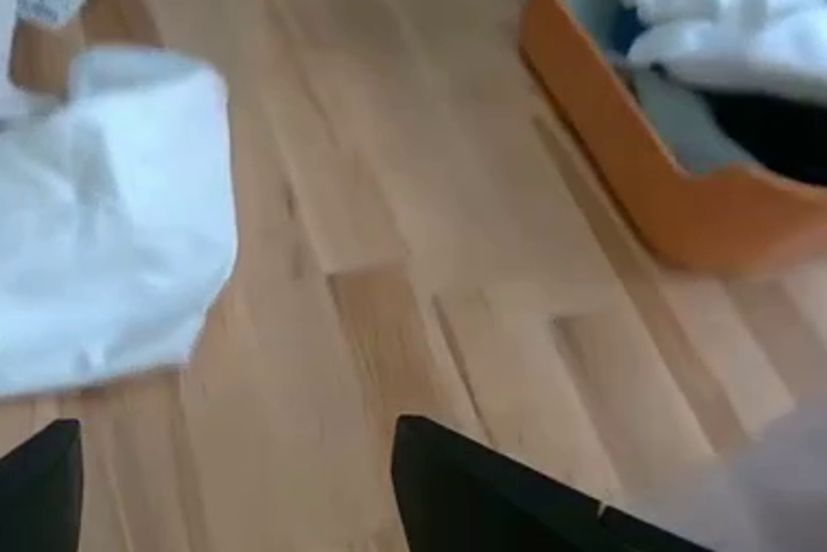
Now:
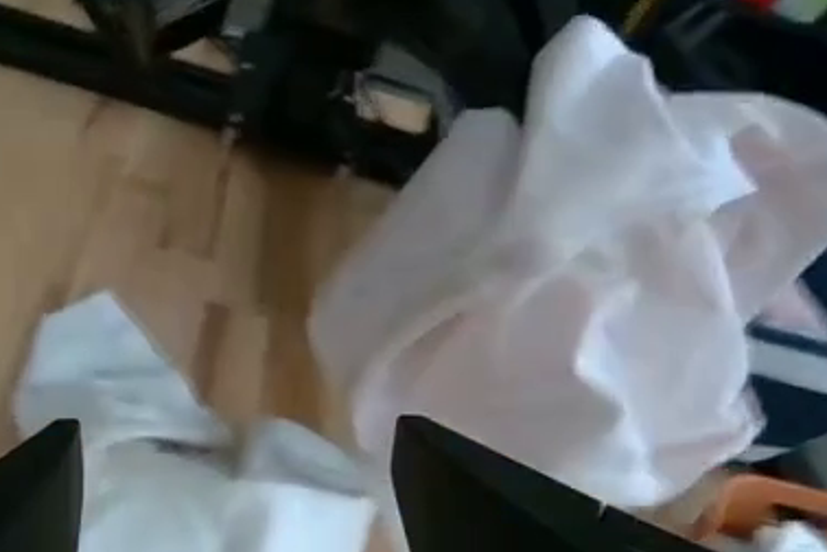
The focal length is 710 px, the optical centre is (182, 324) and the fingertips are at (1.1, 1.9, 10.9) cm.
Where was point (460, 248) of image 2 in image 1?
out of view
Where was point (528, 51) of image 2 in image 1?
out of view
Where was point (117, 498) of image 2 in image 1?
out of view
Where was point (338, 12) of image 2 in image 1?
out of view
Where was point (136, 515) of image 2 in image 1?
out of view
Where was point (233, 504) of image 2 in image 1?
[66, 141]
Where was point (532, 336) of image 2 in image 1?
out of view
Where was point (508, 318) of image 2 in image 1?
out of view
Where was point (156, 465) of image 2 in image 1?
out of view
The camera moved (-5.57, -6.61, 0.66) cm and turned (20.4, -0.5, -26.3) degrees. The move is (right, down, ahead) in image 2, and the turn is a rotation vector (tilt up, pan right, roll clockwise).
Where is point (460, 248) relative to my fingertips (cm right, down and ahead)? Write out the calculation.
Same point in image 1: out of view, so can't triangulate
Estimated depth ≈ 18.0 cm
Right of the camera = (x − centre x) × depth / focal length = (460 − 182) × 18.0 / 710 = 7.0 cm
Down from the camera = (y − centre y) × depth / focal length = (248 − 324) × 18.0 / 710 = -1.9 cm
From the fingertips = (right, down, depth) − fingertips = (7.0, -1.9, 18.0) − (1.1, 1.9, 10.9) = (5.9, -3.8, 7.1) cm
Between the fingers? no
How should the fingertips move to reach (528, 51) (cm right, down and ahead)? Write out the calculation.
Same point in image 1: out of view, so can't triangulate
Estimated depth ≈ 18.8 cm
Right of the camera = (x − centre x) × depth / focal length = (528 − 182) × 18.8 / 710 = 9.2 cm
Down from the camera = (y − centre y) × depth / focal length = (51 − 324) × 18.8 / 710 = -7.2 cm
From the fingertips = (right, down, depth) − fingertips = (9.2, -7.2, 18.8) − (1.1, 1.9, 10.9) = (8.1, -9.1, 7.9) cm
Between the fingers? no
